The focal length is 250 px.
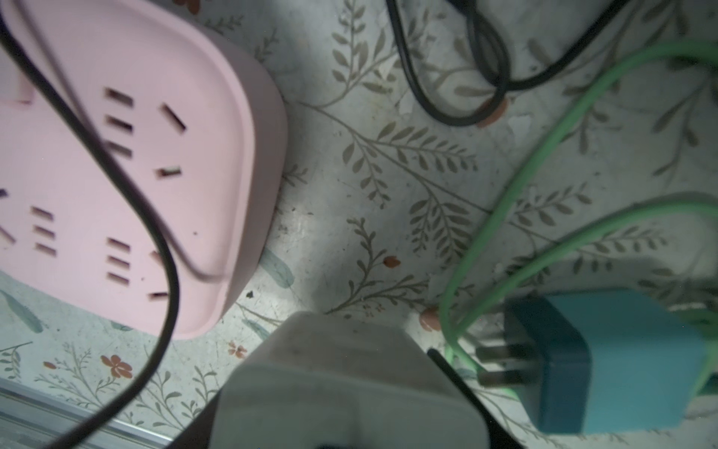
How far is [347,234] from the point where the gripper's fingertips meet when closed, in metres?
0.045

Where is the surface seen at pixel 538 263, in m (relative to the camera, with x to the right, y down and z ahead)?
(0.071, 0.015, 0.093)

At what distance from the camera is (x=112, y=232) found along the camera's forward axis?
0.078 m

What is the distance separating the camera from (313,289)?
11.3cm

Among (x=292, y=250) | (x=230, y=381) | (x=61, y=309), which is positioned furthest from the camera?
(x=61, y=309)

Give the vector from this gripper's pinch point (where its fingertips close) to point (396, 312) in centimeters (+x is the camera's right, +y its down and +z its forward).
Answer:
(2.3, -1.1, 1.8)

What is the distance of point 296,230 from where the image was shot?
0.341 ft

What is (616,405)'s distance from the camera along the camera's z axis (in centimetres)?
8.3

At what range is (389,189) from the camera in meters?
0.094

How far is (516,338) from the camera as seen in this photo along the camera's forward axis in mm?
97

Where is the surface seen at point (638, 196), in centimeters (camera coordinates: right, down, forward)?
(9.8, -0.7, 8.5)

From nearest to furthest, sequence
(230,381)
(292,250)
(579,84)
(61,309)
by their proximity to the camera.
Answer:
(230,381)
(579,84)
(292,250)
(61,309)

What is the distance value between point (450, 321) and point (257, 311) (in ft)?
0.292

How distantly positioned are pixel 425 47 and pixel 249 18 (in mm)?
56

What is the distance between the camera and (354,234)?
101mm

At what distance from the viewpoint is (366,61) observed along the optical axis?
8.0cm

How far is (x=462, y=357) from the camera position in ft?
0.361

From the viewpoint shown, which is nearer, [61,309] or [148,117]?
[148,117]

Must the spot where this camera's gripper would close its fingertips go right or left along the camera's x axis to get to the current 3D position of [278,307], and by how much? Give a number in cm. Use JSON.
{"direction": "left", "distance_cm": 3.1}

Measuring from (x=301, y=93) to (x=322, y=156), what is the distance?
0.021m

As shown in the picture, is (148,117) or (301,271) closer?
(148,117)

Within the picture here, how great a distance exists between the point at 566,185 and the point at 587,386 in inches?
2.42

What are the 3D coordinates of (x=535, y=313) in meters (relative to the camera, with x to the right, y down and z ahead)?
(0.070, 0.033, 0.093)

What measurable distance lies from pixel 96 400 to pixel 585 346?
26.3 centimetres

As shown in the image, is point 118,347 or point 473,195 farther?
point 118,347

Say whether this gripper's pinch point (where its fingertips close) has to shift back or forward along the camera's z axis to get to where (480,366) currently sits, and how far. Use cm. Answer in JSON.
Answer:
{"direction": "forward", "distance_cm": 1.8}

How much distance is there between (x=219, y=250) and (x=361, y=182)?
52mm
